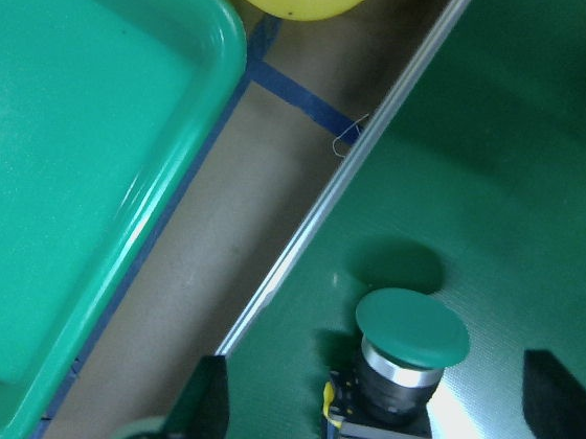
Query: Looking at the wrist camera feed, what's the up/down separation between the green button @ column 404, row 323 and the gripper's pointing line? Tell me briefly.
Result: 0.8 centimetres up in the tool frame.
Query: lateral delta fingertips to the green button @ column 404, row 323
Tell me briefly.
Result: Roughly 1.2 centimetres to the right.
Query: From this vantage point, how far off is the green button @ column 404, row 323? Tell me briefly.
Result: 17.3 centimetres from the camera.
